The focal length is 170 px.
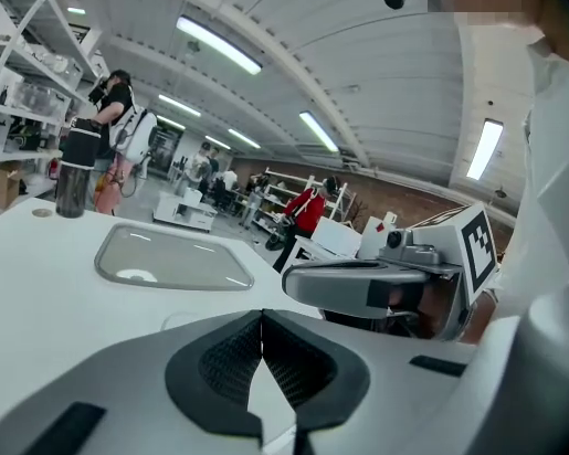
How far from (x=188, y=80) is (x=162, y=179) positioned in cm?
342.7

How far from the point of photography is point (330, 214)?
12.017 feet

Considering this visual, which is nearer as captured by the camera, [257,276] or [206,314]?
[206,314]

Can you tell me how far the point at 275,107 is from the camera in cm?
315.7

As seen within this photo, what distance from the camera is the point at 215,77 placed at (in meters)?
2.48

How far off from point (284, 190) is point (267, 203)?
28.01 inches

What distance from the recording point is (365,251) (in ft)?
10.12

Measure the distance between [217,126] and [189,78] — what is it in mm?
2165

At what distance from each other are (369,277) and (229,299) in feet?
0.99

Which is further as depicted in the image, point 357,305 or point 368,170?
point 368,170

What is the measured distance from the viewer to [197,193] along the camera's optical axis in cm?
247.9

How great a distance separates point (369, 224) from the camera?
3151 millimetres

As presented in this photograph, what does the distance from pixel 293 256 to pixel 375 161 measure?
3503mm

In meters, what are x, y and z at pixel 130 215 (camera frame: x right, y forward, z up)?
(-2.297, 1.902, 0.169)

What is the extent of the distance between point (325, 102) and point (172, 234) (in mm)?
2865

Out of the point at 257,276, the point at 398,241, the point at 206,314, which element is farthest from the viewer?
the point at 257,276

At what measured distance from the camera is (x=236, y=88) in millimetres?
2774

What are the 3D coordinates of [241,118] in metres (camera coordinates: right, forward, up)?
(-1.155, 4.126, 3.111)

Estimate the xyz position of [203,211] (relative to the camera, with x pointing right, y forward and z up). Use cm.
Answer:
(-134.6, 258.5, 26.9)

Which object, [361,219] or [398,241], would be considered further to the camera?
[361,219]

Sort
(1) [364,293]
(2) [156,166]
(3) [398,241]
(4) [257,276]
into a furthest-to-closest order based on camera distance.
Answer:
(2) [156,166], (4) [257,276], (3) [398,241], (1) [364,293]

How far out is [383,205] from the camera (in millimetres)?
3505

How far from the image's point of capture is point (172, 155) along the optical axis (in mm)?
4670
